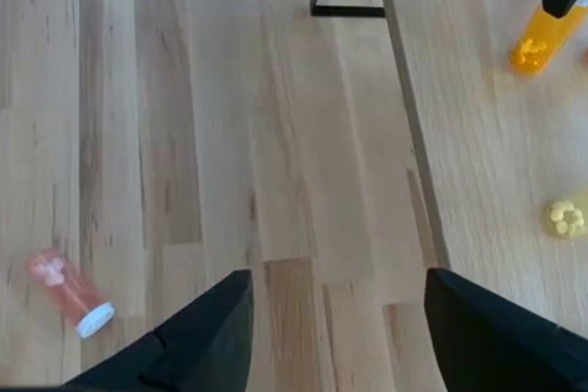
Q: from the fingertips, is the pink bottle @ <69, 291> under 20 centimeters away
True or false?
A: False
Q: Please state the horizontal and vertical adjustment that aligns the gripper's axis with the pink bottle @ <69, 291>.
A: Left 17.3 centimeters and down 11.6 centimeters
